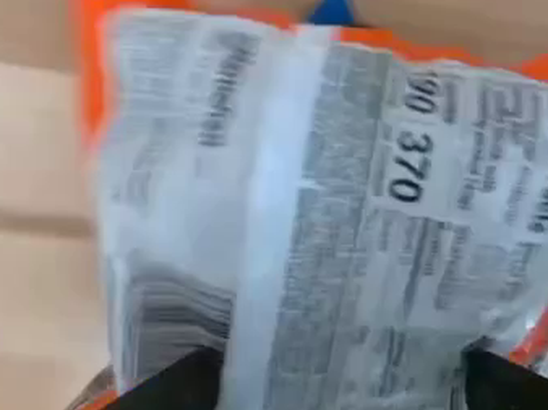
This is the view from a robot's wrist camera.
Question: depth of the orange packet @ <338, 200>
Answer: 9.1 centimeters

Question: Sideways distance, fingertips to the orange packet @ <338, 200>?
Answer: 0.3 centimeters left

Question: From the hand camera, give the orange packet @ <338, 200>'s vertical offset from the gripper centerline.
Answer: 3.7 centimeters up

